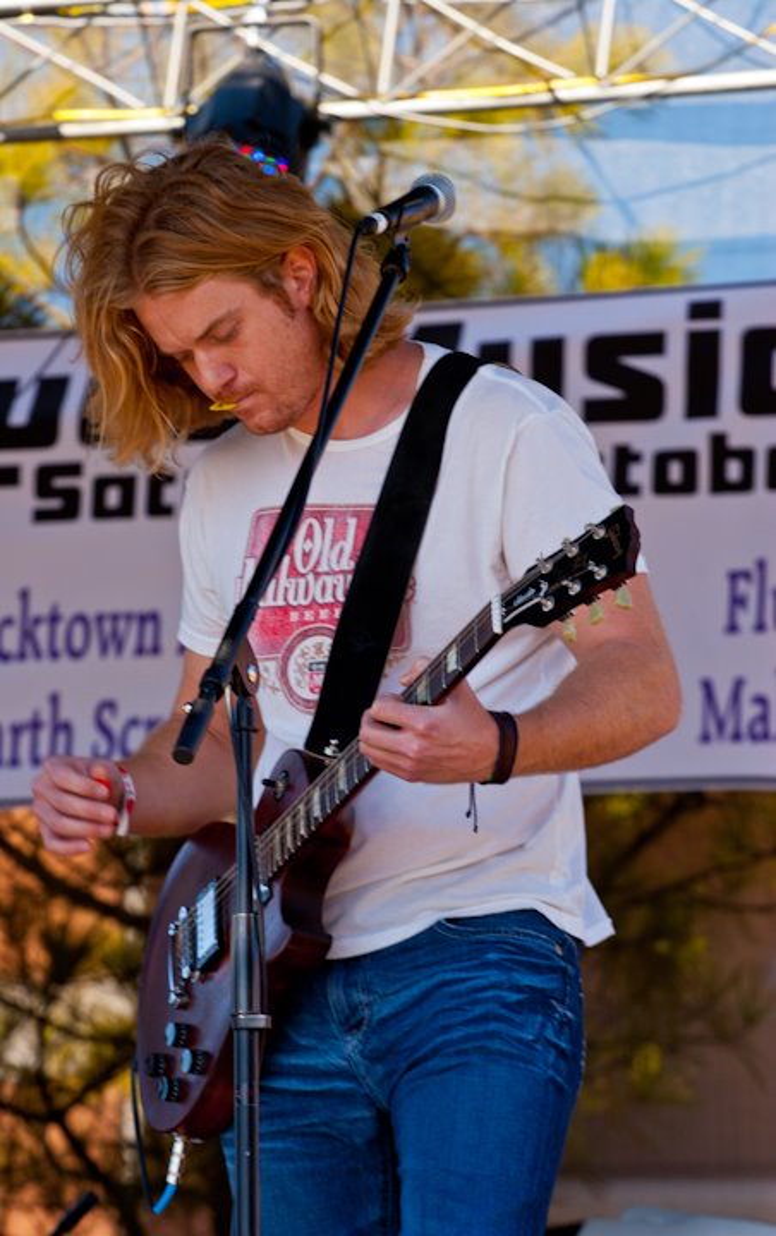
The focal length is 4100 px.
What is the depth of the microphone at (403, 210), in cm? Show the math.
Edges: (362, 219), (455, 197)
Physical span across the line of sight ≈ 11.5 cm
Span in pixels = sqrt((455 - 362)^2 + (219 - 197)^2) = 96 px
Depth = focal length * physical span / span in pixels = 4100 * 11.5 / 96 = 491.1 cm
